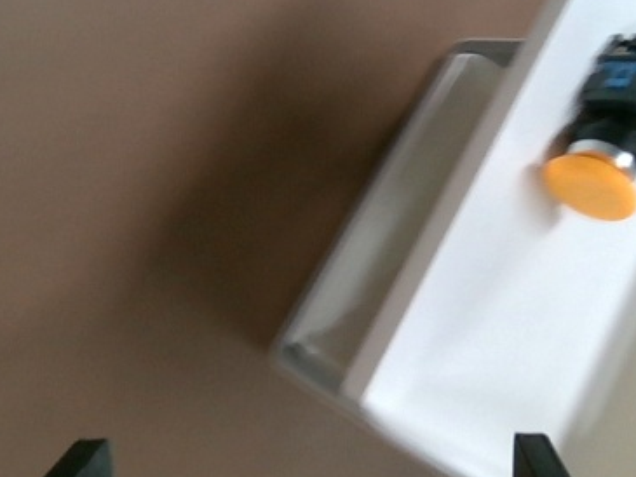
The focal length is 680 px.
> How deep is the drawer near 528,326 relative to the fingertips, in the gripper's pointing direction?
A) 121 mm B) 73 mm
A) 121 mm
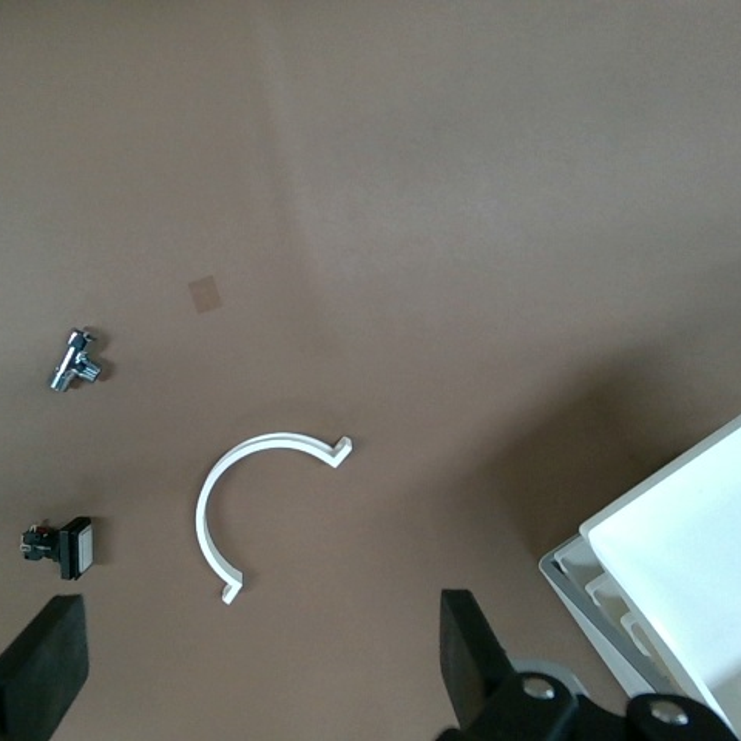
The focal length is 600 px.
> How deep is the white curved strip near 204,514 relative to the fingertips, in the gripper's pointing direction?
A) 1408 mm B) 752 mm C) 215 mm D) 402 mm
D) 402 mm
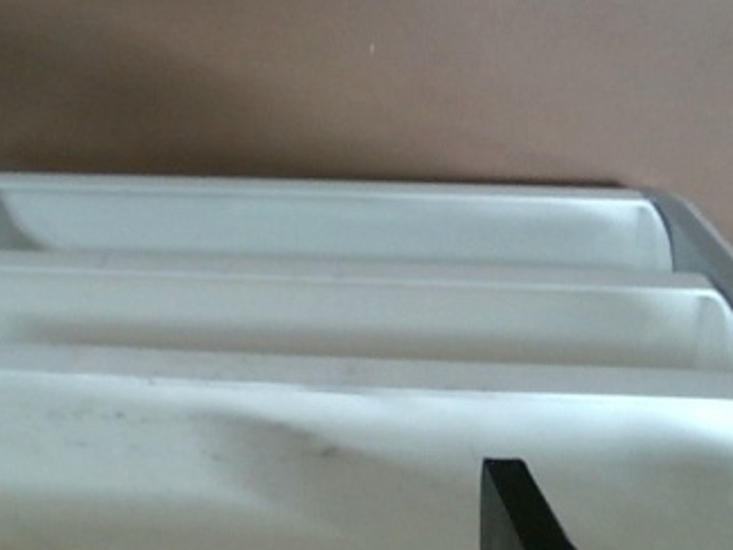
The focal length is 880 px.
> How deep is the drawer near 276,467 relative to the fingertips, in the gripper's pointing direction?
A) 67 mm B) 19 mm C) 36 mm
C) 36 mm
